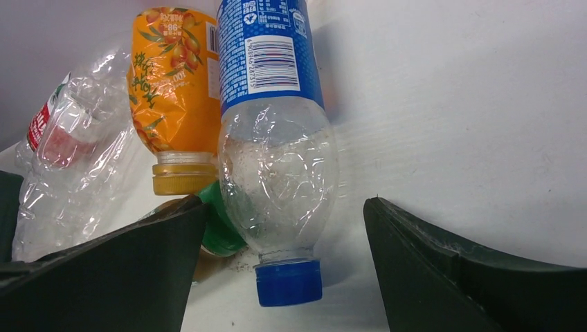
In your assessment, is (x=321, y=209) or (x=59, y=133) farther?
(x=59, y=133)

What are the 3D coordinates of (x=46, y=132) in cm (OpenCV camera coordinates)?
(-22.9, -3.1, 27.7)

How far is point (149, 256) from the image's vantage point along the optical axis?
0.293ft

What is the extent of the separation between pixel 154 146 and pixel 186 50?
0.204 ft

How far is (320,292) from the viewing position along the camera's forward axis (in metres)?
0.13

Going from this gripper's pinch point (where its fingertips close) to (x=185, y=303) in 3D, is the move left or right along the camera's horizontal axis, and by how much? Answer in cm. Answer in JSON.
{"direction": "left", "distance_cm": 4.0}

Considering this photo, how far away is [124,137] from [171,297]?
21.4 centimetres

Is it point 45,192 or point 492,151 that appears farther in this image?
point 45,192

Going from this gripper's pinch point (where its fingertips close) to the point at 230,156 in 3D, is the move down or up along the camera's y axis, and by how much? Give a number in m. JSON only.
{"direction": "up", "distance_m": 0.022}

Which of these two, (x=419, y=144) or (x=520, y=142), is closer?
(x=520, y=142)

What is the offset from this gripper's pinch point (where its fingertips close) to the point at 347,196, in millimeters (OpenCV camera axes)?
(33, -2, 12)

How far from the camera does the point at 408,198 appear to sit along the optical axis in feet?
0.48

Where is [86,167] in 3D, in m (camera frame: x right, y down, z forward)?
(-0.195, 0.002, 0.283)

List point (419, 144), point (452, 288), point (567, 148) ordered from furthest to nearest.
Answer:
1. point (419, 144)
2. point (567, 148)
3. point (452, 288)

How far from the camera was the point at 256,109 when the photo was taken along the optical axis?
0.466 ft

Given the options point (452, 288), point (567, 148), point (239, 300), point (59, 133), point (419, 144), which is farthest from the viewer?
point (59, 133)

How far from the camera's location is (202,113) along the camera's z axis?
0.18 metres

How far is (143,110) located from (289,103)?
97mm

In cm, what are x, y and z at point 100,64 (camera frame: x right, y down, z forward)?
(-18.0, -9.5, 27.9)

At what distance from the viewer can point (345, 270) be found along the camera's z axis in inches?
5.94

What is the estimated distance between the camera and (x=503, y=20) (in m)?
0.14

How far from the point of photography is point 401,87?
16.3 centimetres

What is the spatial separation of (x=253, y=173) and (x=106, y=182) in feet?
0.68

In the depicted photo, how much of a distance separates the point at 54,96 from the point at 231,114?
9.47 inches

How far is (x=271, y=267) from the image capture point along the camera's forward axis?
129 mm

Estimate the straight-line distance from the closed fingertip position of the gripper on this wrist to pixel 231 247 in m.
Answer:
0.04

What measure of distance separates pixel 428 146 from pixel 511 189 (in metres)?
0.04
